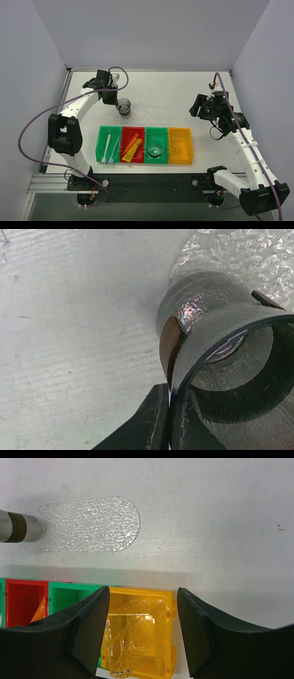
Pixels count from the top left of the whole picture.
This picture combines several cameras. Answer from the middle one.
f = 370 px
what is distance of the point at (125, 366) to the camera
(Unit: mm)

260mm

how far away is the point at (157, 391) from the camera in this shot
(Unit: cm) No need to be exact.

14cm

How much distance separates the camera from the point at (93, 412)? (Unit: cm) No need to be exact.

27cm

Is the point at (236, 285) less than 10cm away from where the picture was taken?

no

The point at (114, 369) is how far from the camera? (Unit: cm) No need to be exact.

26cm

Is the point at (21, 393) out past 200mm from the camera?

yes

